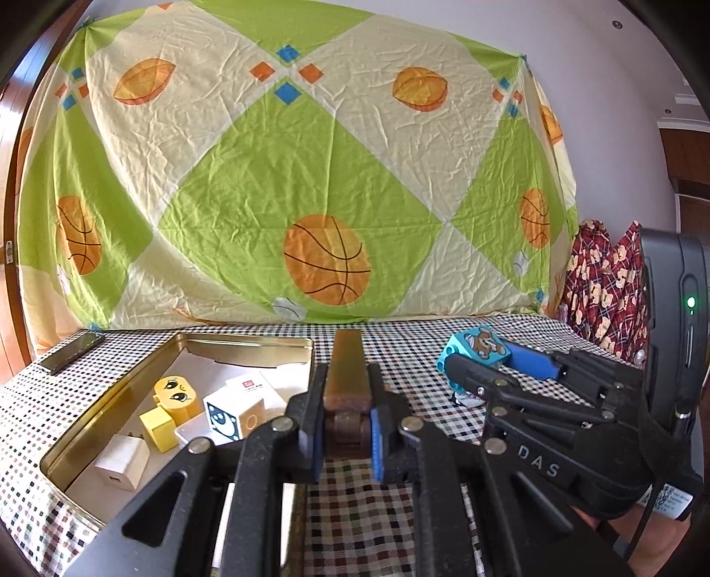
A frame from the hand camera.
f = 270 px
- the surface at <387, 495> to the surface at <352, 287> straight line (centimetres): 36.5
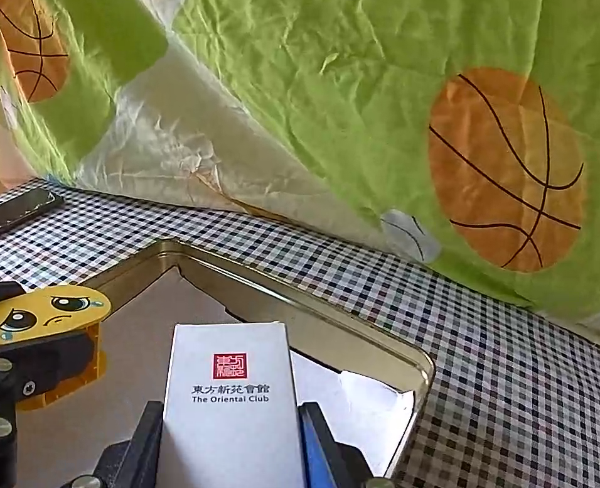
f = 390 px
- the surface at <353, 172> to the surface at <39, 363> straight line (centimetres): 28.6
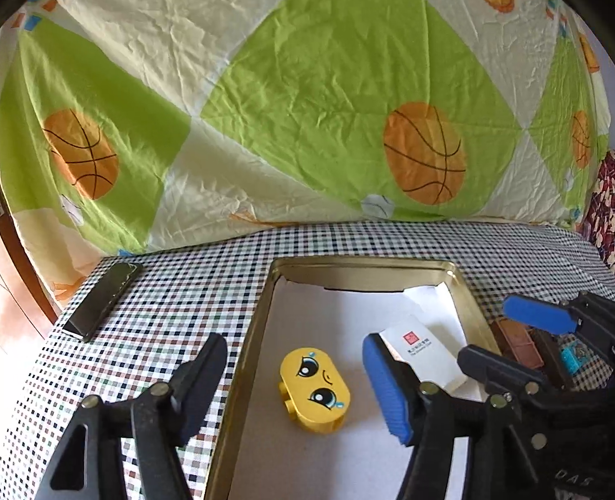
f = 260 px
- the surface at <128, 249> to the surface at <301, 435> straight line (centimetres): 37.6
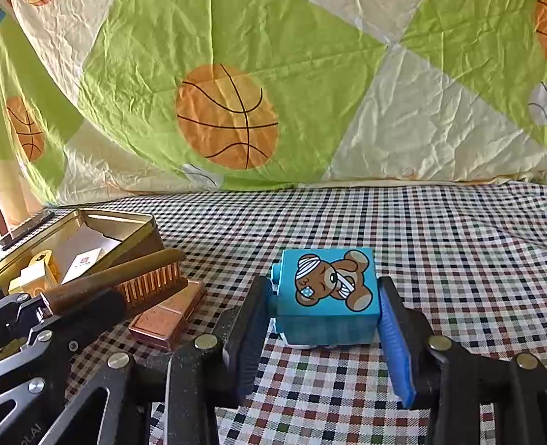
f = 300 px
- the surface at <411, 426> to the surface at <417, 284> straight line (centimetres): 13.3
